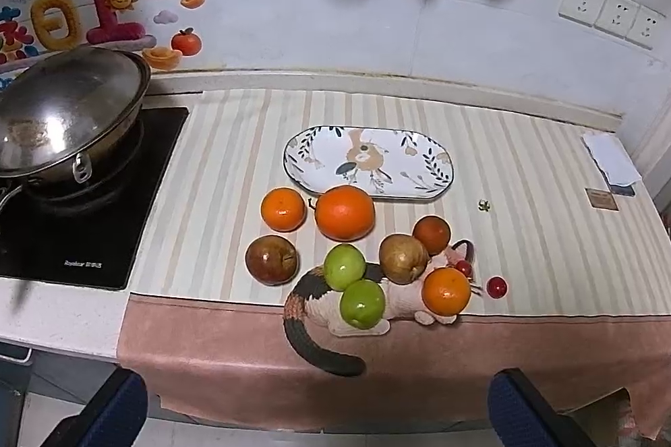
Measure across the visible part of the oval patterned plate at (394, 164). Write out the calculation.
Actual size ≈ 28.3 cm
Edges: (283, 156), (452, 168)
Size in pixels = √((452 - 283)² + (168 - 156)²) = 169 px
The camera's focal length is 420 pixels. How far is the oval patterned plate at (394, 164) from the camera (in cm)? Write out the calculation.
Depth = focal length × actual size / size in pixels = 420 × 28.3 / 169 = 70.3 cm
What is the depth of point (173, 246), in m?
0.587
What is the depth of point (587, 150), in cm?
75.2
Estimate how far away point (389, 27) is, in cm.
68.3
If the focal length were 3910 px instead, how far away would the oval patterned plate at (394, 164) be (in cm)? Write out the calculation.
Depth = focal length × actual size / size in pixels = 3910 × 28.3 / 169 = 654.8 cm
